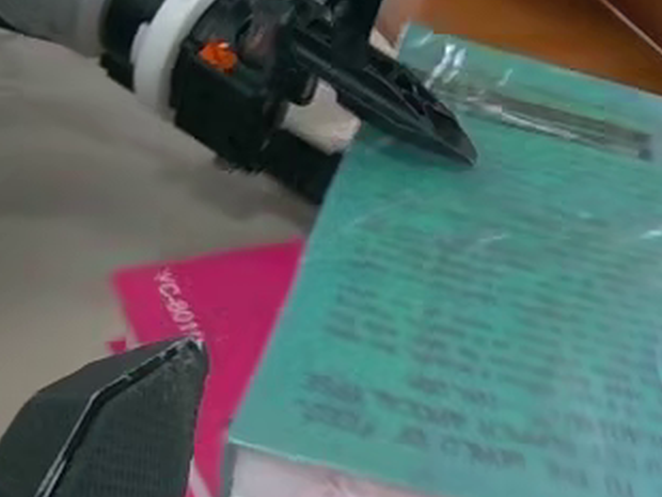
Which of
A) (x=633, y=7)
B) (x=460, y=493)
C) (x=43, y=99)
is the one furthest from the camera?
(x=633, y=7)

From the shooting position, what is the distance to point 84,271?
302mm

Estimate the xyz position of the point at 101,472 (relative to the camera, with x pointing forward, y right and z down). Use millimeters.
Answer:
(75, -20, 19)

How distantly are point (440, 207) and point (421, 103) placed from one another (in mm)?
41

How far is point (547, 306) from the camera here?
23.5 centimetres

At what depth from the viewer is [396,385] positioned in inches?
8.23

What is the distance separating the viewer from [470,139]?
0.31 m

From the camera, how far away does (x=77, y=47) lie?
1.045 feet

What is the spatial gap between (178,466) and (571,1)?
527mm

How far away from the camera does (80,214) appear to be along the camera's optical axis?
12.69 inches

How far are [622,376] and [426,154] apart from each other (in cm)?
11.2

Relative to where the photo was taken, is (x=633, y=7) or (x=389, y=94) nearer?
(x=389, y=94)

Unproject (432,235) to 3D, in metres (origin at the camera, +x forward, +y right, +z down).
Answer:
(0.257, 0.031, -0.004)

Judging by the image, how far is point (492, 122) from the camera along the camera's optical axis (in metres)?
0.32

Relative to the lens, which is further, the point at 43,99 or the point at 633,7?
the point at 633,7

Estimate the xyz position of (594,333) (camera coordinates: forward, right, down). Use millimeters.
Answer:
(228, 74, 24)

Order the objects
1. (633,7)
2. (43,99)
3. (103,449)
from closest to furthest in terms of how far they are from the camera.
1. (103,449)
2. (43,99)
3. (633,7)

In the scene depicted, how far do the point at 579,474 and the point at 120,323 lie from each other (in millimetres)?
162

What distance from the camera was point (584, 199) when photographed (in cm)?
28.4

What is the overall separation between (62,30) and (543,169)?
0.587 ft

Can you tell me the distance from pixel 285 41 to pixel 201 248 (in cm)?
8.3

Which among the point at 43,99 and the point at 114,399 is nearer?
the point at 114,399

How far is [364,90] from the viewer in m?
0.29
